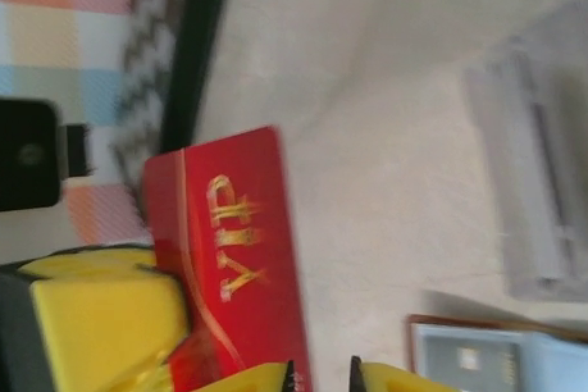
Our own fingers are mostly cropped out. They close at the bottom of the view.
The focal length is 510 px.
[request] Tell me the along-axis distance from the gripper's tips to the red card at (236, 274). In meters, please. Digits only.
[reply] 0.031
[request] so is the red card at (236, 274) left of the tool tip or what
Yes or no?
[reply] Yes.
